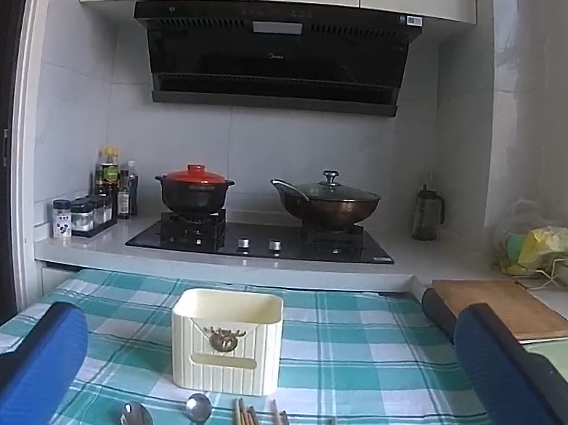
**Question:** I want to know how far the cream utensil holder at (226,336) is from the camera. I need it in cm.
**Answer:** 60

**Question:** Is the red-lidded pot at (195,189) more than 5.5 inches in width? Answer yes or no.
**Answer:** yes

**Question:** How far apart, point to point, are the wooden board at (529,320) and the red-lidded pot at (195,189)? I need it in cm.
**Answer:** 97

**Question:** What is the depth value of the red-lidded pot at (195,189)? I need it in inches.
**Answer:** 52

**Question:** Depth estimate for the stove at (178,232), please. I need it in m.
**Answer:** 1.33

